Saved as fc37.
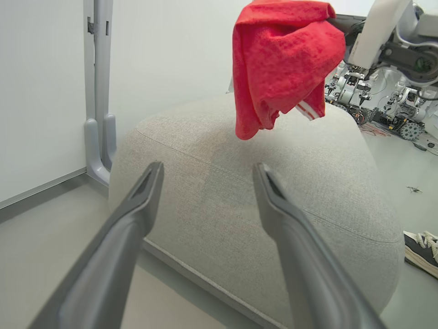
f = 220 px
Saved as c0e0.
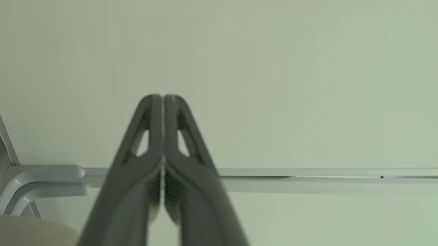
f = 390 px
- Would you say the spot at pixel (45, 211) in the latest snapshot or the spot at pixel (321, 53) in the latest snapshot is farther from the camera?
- Given the spot at pixel (45, 211) in the latest snapshot and the spot at pixel (321, 53) in the latest snapshot, the farther one from the lens is the spot at pixel (45, 211) in the latest snapshot.
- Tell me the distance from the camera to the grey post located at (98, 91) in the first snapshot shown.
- As far as I can tell, the grey post located at (98, 91) in the first snapshot shown is 605 mm from the camera.
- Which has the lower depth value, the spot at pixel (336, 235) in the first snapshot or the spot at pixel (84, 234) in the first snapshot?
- The nearer to the camera, of the spot at pixel (336, 235) in the first snapshot and the spot at pixel (84, 234) in the first snapshot, is the spot at pixel (336, 235) in the first snapshot.
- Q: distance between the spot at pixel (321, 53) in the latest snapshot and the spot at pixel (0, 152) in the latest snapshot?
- The distance of the spot at pixel (321, 53) in the latest snapshot from the spot at pixel (0, 152) in the latest snapshot is about 786 mm.
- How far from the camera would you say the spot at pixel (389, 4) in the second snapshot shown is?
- The range from the camera to the spot at pixel (389, 4) in the second snapshot shown is 651 mm.
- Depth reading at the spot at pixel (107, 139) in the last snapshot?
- The distance from the camera to the spot at pixel (107, 139) in the last snapshot comes out to 835 mm.
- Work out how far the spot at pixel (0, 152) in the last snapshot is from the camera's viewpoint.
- The distance from the camera to the spot at pixel (0, 152) in the last snapshot is 917 mm.
